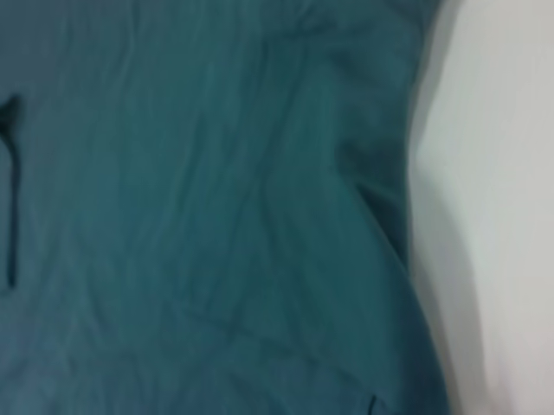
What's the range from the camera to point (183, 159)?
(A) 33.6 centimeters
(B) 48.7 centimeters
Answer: (A) 33.6 centimeters
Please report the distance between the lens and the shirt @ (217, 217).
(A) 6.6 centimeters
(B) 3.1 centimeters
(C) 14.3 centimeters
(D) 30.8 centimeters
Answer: (D) 30.8 centimeters
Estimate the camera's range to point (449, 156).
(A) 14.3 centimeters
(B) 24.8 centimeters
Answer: (B) 24.8 centimeters
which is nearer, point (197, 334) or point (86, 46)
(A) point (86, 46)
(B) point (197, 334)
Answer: (B) point (197, 334)
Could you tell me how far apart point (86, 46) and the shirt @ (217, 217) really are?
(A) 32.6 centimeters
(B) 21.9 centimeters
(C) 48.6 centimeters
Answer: (B) 21.9 centimeters
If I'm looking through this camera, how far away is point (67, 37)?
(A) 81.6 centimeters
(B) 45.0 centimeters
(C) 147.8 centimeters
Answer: (B) 45.0 centimeters
